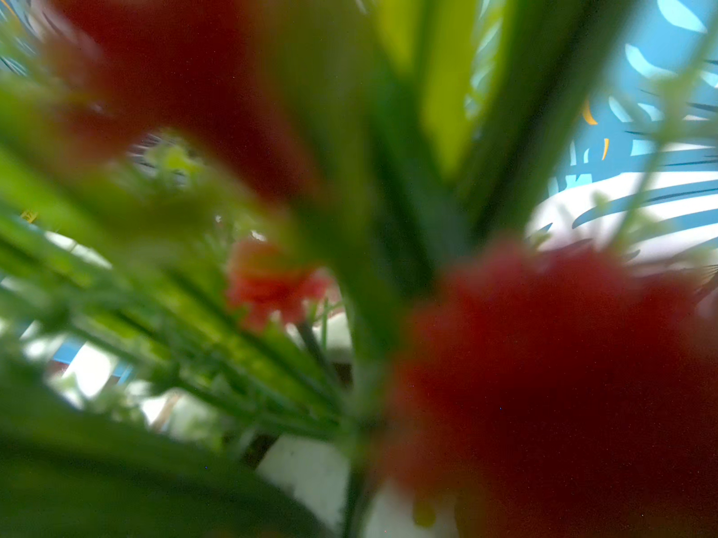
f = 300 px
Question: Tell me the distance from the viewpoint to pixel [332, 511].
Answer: Somewhere near 4 in.

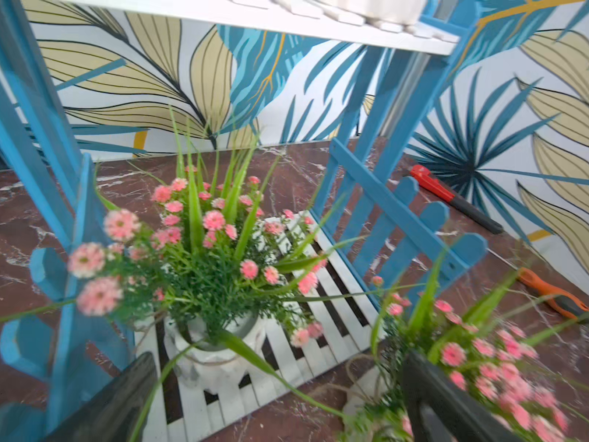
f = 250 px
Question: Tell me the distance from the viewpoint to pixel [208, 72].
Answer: Somewhere near 18 in.

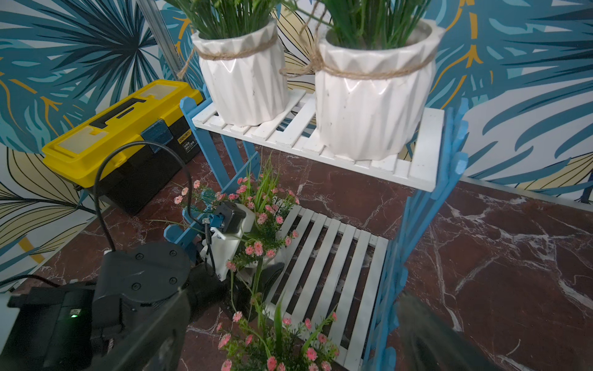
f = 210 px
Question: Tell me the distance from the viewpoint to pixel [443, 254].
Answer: Somewhere near 16 in.

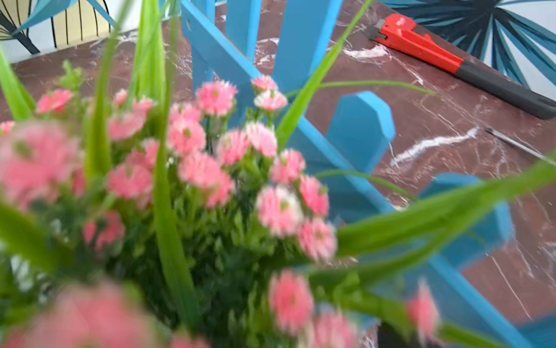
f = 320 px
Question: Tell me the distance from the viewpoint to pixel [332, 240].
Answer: Somewhere near 3 in.

